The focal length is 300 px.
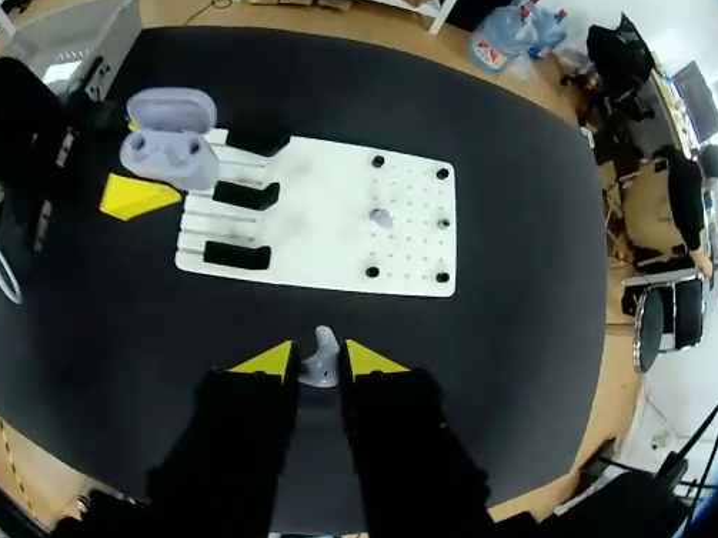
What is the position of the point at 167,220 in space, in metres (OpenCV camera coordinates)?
(-0.198, -0.047, 0.266)

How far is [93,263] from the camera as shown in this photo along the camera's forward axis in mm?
240

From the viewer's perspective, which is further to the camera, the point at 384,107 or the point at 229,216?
the point at 384,107

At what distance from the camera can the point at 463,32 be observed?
136.1cm

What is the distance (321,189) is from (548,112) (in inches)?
17.72

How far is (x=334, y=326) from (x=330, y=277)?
0.162 ft

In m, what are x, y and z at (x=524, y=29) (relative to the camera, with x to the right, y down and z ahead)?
(0.878, -1.142, 0.972)

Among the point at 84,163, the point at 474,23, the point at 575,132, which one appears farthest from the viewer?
the point at 474,23

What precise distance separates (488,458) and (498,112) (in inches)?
19.78

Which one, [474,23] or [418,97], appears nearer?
[418,97]

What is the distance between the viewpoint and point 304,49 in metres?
0.320

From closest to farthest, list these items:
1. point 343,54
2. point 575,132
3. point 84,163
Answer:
point 84,163 → point 343,54 → point 575,132

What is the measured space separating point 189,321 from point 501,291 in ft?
1.176

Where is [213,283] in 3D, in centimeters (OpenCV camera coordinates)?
(-14.3, 1.7, 27.4)

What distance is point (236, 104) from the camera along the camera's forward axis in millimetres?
294

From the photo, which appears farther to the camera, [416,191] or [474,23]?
[474,23]

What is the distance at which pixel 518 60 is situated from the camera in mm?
1393

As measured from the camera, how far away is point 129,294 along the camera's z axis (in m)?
0.250

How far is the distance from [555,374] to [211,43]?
69.0 cm

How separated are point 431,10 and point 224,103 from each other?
1.547 m

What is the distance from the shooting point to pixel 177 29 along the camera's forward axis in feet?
0.914

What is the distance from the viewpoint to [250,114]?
0.297 meters

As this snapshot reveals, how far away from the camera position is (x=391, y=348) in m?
0.312
